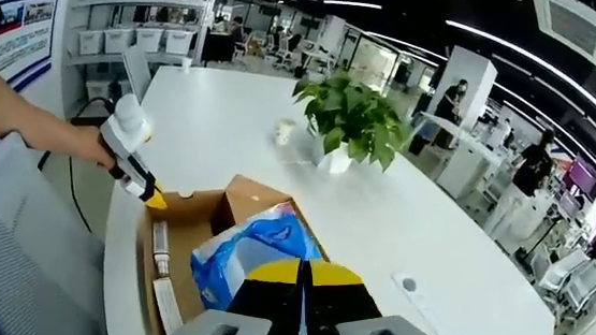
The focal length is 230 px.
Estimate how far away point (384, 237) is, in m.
0.549
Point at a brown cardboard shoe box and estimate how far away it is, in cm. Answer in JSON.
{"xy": [195, 218], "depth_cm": 39.7}
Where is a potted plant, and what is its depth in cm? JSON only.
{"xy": [358, 127], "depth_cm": 62.4}
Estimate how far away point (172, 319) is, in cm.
19.2
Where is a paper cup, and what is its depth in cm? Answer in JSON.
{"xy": [285, 127], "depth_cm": 77.4}
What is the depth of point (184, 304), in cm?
26.1
